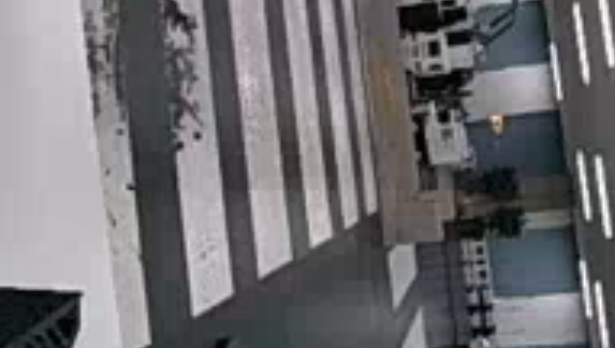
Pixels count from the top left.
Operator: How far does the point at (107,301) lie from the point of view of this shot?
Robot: Looks like 0.74 metres.
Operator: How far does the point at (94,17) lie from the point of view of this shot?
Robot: Looks like 2.17 metres.
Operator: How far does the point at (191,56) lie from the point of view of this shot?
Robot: Looks like 2.84 metres.
